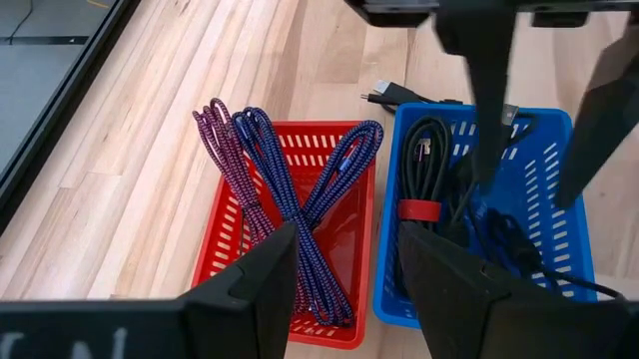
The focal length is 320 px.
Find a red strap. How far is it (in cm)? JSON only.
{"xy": [417, 209], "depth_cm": 21.3}
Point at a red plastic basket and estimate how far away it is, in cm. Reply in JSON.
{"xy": [310, 139], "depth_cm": 25.7}
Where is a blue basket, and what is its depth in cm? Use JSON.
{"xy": [520, 195], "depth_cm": 24.8}
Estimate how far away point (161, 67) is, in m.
0.398
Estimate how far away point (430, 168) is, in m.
0.222
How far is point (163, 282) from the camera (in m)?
0.275
